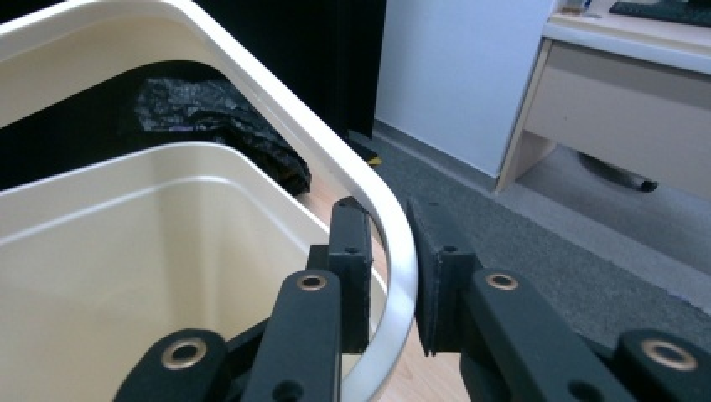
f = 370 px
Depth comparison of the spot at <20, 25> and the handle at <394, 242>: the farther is the spot at <20, 25>.
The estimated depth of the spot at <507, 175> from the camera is 159.5 cm.
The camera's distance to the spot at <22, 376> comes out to 19.9 cm.
